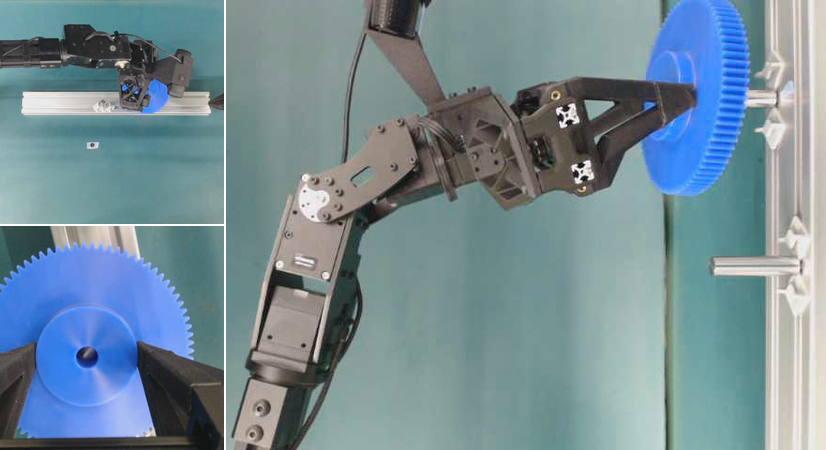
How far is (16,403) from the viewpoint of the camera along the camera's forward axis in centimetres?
14.0

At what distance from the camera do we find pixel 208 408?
8.9cm

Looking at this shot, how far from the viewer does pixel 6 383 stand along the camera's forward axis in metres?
0.126

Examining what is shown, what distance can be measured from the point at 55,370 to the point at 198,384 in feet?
0.294

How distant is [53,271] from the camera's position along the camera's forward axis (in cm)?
16.5

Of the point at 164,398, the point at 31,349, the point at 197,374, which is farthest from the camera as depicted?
the point at 31,349

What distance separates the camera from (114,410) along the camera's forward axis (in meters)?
0.178

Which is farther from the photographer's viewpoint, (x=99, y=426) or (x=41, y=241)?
(x=41, y=241)

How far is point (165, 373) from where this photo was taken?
118mm

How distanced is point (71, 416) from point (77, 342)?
0.165ft

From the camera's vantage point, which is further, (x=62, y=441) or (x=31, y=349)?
(x=31, y=349)

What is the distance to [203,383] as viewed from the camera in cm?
10.0

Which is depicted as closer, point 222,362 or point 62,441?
point 62,441

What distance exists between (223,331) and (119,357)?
0.433 feet

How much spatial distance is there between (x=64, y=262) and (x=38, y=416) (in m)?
0.094

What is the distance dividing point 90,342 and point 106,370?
1.9cm

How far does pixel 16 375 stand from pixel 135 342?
6.4 centimetres

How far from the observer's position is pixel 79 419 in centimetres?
18.2

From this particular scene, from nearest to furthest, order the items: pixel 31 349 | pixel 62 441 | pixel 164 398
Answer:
pixel 62 441, pixel 164 398, pixel 31 349

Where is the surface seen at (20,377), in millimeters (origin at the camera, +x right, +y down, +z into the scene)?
(-46, 20, 147)

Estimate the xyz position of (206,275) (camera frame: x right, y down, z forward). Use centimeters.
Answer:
(7.7, -5.0, 24.5)

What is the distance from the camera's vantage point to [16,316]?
16.9cm

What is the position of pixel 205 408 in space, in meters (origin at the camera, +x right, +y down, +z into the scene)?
(0.027, 0.021, 0.089)
